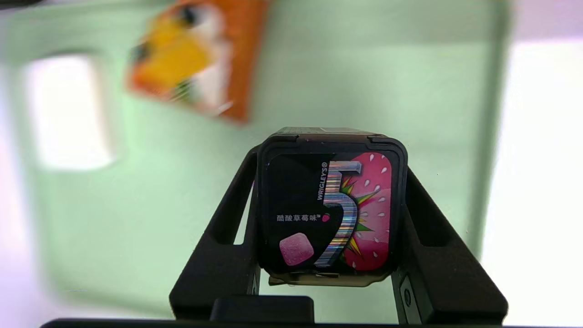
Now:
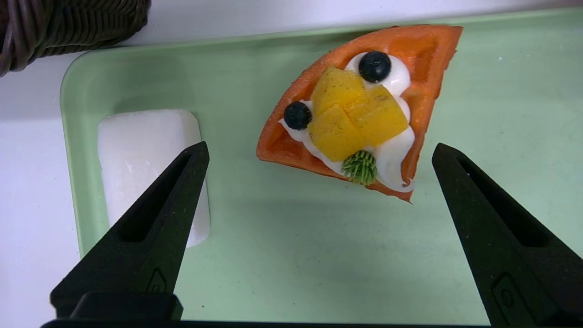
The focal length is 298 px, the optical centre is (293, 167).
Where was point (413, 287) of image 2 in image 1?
hidden
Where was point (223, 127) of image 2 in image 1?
hidden
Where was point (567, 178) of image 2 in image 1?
[387, 112]
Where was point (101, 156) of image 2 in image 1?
[38, 89]
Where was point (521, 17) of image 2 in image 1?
out of view
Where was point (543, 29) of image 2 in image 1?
out of view
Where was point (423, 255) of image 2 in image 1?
hidden
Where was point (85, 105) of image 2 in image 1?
[35, 52]
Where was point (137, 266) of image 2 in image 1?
on the gripper
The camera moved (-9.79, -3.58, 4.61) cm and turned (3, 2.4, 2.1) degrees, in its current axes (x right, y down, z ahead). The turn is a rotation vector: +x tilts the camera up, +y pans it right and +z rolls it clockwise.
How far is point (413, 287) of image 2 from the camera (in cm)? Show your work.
Same point in image 1: hidden, so can't triangulate
Depth ~ 18.6 cm
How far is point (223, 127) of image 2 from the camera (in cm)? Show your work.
Same point in image 1: hidden, so can't triangulate
Depth ~ 20.3 cm
